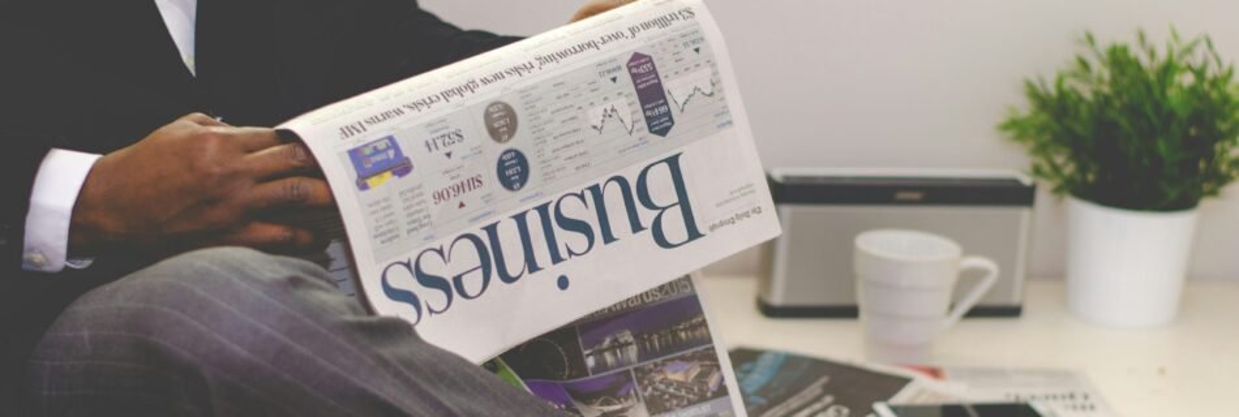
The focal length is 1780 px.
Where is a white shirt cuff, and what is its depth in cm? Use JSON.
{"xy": [54, 210], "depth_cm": 110.7}
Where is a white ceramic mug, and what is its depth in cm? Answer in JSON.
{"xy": [912, 291], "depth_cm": 147.6}
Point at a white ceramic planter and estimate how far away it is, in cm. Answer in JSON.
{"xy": [1127, 263], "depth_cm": 159.0}
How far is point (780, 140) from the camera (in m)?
1.692
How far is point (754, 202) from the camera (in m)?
1.250
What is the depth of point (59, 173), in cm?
111.2
